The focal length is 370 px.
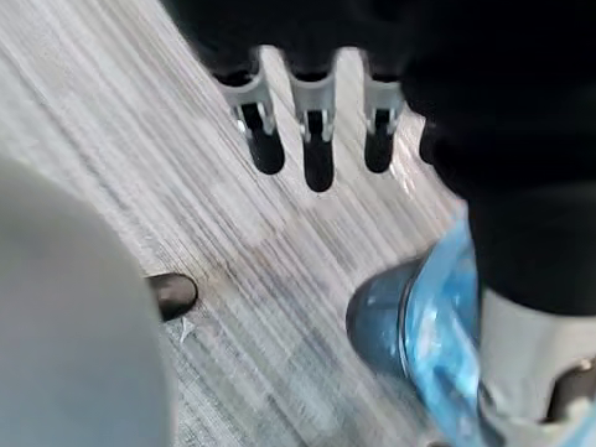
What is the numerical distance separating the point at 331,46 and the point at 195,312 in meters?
0.515

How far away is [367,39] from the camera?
0.067m

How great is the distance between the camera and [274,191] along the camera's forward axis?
0.603 metres

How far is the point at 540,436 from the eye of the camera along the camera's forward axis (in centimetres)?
10.0

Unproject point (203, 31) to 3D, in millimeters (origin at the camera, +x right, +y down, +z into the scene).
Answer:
(-18, -38, 80)

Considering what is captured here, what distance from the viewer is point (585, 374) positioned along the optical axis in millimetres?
77

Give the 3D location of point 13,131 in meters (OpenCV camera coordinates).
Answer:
(-0.375, -0.120, 0.564)

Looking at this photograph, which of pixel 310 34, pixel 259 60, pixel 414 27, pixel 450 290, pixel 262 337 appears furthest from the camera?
pixel 262 337

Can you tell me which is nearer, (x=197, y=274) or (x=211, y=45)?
(x=211, y=45)

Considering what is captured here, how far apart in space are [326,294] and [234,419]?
0.218m

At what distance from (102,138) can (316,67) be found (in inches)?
22.02

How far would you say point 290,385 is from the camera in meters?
0.543

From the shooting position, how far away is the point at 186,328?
53.6 centimetres

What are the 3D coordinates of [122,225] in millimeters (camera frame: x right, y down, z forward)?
(-237, 5, 553)

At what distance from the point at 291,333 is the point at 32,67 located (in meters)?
0.522

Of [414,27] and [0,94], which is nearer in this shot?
[414,27]

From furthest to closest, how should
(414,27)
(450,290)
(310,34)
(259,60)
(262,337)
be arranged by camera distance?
(262,337)
(450,290)
(259,60)
(310,34)
(414,27)

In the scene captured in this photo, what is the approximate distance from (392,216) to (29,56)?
577 millimetres

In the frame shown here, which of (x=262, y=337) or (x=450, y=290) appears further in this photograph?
(x=262, y=337)

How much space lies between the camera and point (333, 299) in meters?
0.582

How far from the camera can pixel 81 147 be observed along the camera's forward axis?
57.1 centimetres

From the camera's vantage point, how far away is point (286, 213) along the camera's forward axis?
1.965 feet

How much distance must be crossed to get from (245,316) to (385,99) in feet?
1.524
